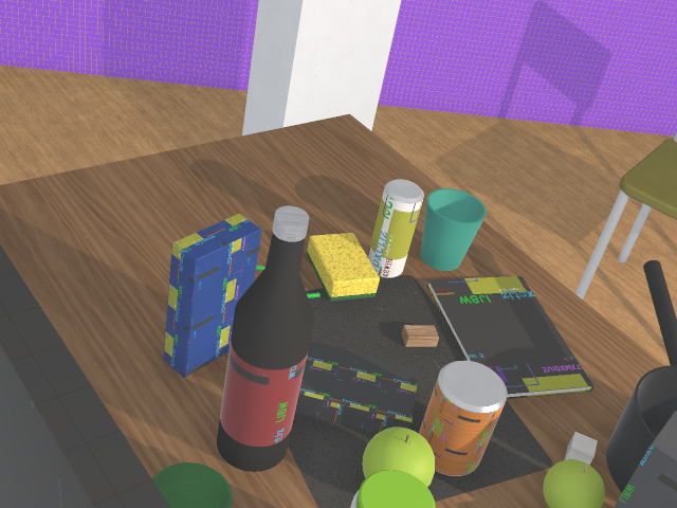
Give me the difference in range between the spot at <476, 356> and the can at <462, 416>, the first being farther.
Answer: 8.1 inches
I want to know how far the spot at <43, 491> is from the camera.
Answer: 12.4 inches
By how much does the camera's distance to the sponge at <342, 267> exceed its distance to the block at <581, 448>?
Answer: 6.9 inches
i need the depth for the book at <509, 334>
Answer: 44.8 inches
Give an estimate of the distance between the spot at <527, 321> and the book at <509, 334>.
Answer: 1.8 inches
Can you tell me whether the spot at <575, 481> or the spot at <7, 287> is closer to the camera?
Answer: the spot at <7, 287>
